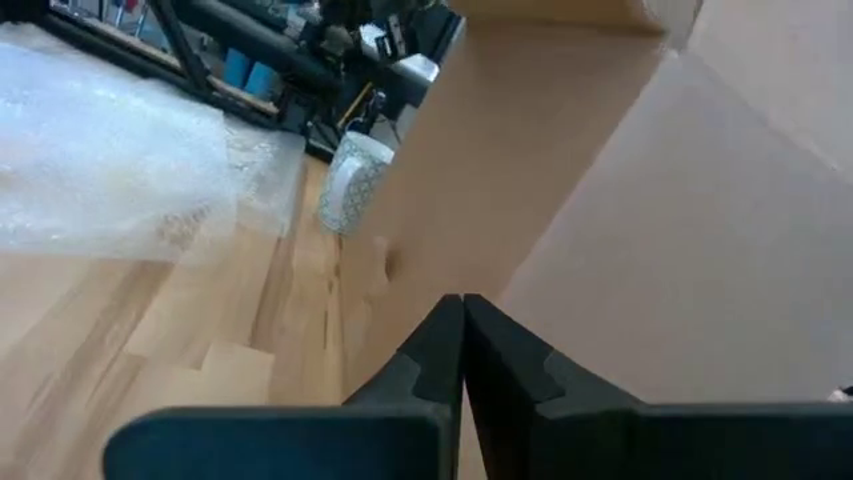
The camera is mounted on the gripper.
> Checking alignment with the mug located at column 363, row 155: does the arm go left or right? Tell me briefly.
From what I can see, left.
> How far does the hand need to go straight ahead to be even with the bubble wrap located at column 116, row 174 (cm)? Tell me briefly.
29.2 cm more.
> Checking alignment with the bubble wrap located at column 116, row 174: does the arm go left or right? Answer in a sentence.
I'm going with left.
